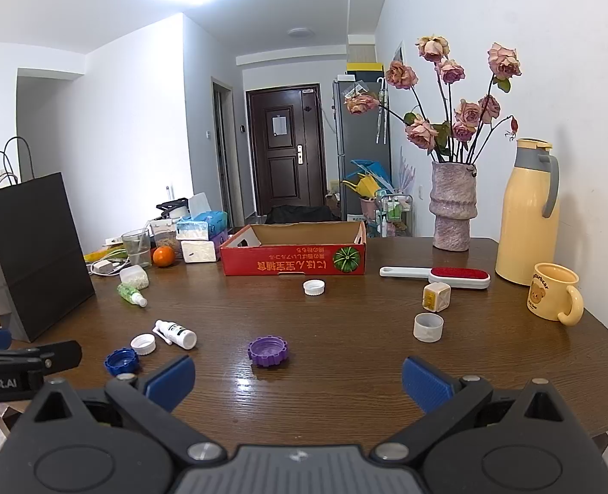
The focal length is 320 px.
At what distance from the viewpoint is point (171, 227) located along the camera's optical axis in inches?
34.01

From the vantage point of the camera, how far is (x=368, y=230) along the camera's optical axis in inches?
113.05

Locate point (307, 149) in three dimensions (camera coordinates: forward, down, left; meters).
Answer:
(4.930, -1.565, -0.053)

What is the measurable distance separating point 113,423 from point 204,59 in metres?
3.98

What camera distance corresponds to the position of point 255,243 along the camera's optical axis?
90.3 cm

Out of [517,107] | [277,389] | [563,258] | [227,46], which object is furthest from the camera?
[227,46]

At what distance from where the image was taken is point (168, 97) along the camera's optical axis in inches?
107.60

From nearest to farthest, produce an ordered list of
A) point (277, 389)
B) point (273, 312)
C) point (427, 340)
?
1. point (277, 389)
2. point (427, 340)
3. point (273, 312)

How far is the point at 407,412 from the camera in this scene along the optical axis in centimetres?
30.1

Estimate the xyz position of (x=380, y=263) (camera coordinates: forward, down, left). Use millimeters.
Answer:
(746, 38, -183)

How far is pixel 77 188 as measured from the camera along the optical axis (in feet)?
10.14

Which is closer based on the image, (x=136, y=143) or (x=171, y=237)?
(x=171, y=237)

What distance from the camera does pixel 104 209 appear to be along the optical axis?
313.2 centimetres

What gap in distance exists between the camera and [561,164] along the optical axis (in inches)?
22.87

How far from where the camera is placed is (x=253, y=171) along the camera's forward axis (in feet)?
16.72

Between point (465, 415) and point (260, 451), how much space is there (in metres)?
0.05

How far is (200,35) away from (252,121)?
1997 mm

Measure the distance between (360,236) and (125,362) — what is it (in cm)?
60.4

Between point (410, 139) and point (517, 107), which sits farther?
point (517, 107)

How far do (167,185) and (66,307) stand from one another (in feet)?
8.75

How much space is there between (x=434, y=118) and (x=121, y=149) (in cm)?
297.9

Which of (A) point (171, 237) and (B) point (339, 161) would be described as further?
(B) point (339, 161)

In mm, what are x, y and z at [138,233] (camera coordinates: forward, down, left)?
(848, -50, 483)
